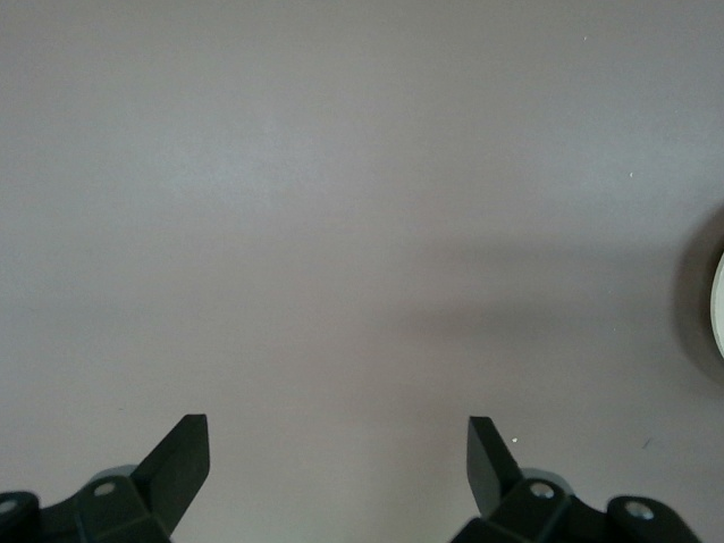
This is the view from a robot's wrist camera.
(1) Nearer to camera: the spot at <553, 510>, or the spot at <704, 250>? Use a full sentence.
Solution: Between the spot at <553, 510> and the spot at <704, 250>, the lens is nearest to the spot at <553, 510>.
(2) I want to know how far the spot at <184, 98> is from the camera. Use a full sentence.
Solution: From the lens, the spot at <184, 98> is about 578 mm away.
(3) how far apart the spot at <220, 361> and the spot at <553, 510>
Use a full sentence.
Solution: The distance from the spot at <220, 361> to the spot at <553, 510> is 588 mm.
